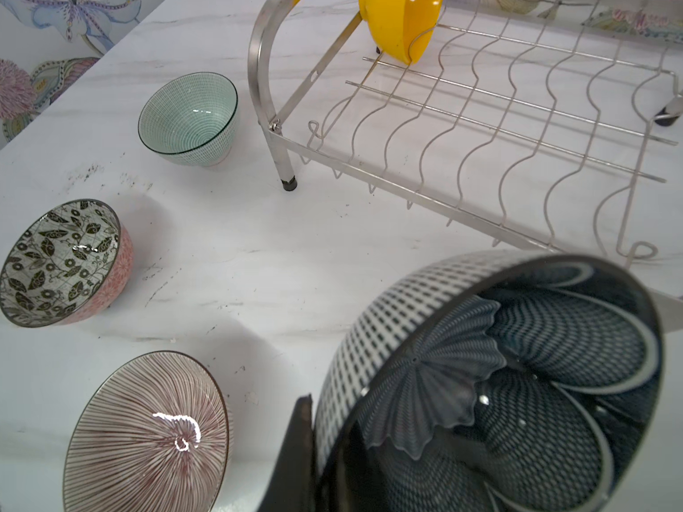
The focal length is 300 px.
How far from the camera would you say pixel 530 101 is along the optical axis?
0.343 metres

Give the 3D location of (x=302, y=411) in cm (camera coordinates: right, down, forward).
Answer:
(-1.2, 4.1, 8.6)

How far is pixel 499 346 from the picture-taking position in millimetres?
125

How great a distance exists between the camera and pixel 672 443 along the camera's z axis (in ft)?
0.743

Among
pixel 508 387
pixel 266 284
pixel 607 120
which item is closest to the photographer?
pixel 508 387

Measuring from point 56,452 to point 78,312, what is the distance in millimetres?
119

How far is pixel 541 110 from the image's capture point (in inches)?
13.30

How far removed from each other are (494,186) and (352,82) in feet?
0.689

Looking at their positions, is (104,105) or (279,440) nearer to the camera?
(279,440)

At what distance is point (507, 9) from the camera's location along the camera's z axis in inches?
17.04

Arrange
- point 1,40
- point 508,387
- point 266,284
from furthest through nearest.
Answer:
1. point 1,40
2. point 266,284
3. point 508,387

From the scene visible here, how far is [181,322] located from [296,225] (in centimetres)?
14.4

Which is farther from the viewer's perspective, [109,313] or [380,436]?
[109,313]

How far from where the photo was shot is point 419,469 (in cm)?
11.7

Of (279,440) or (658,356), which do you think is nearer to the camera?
(658,356)

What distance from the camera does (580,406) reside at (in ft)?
0.381

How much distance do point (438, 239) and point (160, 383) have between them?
0.270 metres

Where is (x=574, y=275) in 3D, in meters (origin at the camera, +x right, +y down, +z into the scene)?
(0.063, 0.005, 0.086)

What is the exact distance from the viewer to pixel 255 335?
27.3 centimetres

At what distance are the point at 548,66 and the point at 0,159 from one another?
0.740m

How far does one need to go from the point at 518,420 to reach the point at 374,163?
0.860 ft

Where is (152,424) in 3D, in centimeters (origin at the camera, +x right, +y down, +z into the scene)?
(-15.3, 12.6, 23.4)

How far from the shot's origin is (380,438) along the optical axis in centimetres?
11.2
